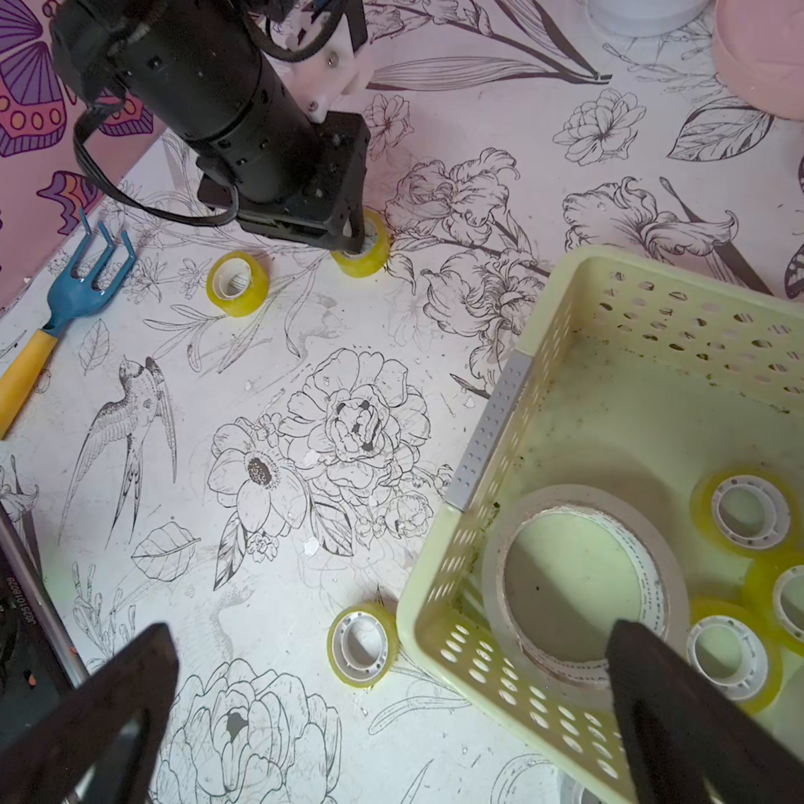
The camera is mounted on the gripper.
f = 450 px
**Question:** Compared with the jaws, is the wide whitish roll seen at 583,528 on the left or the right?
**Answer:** right

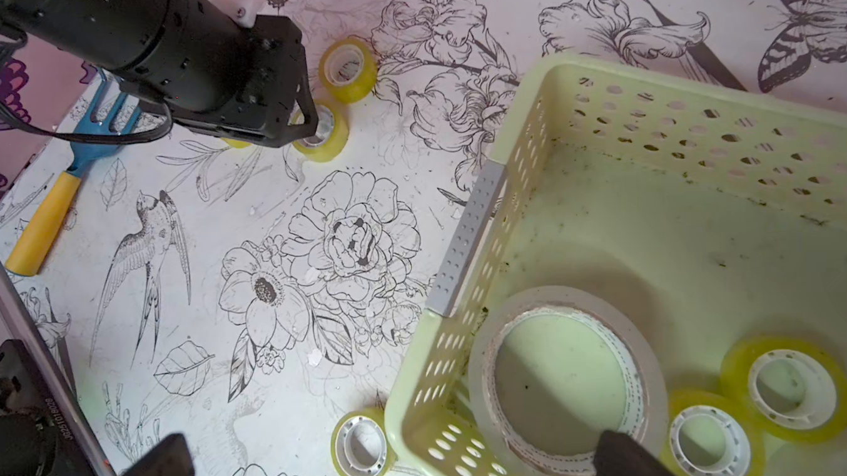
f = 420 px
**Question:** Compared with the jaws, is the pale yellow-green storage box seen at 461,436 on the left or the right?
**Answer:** right

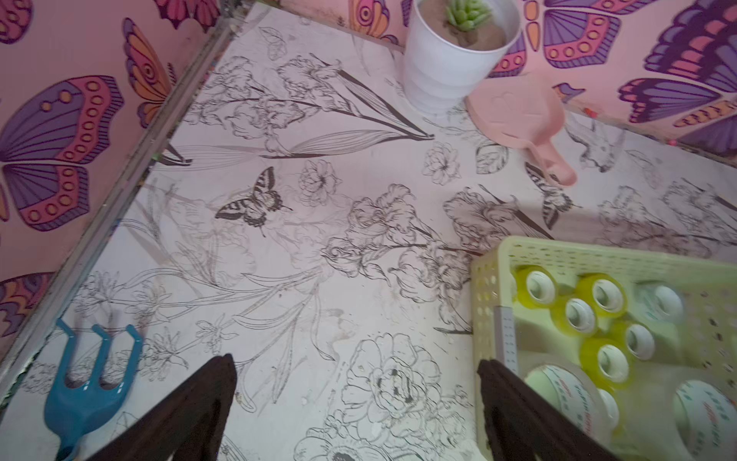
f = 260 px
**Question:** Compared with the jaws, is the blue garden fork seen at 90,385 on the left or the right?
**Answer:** left

